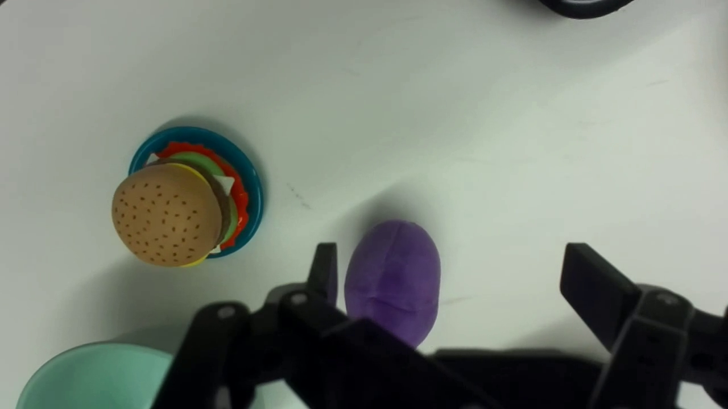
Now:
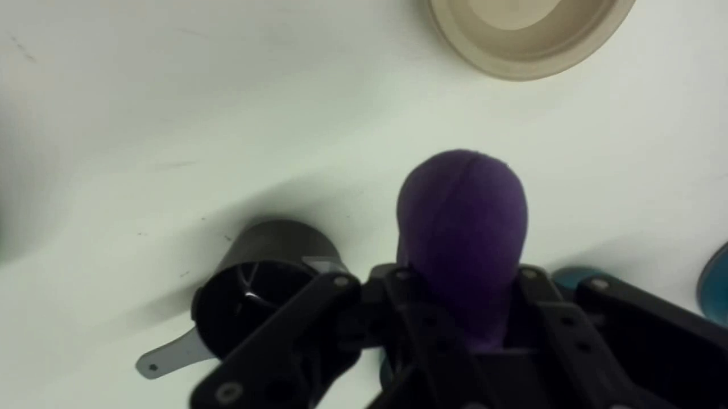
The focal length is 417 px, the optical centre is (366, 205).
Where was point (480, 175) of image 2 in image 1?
moved
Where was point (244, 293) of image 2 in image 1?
out of view
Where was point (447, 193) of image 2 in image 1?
moved
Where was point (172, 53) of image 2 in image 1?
[454, 188]
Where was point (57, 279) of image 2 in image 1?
out of view
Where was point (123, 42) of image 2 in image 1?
[404, 183]
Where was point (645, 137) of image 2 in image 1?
out of view
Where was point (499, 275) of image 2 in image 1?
on the gripper
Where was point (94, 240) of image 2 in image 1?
hidden
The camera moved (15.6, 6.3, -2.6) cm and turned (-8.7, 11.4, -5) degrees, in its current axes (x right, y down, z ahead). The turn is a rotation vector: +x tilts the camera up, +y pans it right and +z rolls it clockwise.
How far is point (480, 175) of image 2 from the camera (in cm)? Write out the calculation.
Match in image 1: it moved, so can't triangulate
Depth: about 13.3 cm
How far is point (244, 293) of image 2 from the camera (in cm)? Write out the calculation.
Match in image 1: out of view, so can't triangulate
Depth: about 36.7 cm
